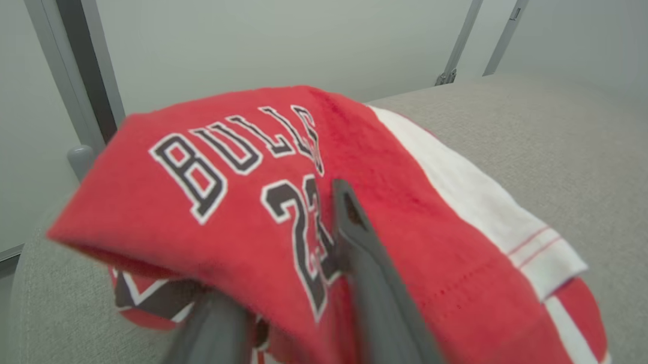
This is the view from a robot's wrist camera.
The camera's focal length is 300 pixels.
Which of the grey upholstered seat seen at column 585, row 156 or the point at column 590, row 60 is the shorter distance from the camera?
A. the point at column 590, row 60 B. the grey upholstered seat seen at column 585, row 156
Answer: B. the grey upholstered seat seen at column 585, row 156
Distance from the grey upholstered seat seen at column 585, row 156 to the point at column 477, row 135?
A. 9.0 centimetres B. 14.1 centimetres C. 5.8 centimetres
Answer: B. 14.1 centimetres
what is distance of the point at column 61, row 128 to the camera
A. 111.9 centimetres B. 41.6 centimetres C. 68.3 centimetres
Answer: B. 41.6 centimetres
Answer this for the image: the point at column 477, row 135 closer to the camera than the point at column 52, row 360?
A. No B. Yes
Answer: A. No
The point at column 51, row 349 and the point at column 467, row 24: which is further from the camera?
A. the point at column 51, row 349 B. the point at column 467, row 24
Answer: B. the point at column 467, row 24
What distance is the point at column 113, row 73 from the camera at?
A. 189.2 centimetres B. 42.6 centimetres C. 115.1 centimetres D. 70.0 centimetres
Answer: B. 42.6 centimetres
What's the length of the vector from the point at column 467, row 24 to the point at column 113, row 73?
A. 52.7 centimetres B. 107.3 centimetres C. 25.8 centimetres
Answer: B. 107.3 centimetres
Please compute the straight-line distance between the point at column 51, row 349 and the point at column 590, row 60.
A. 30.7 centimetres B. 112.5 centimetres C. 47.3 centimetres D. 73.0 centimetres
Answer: B. 112.5 centimetres
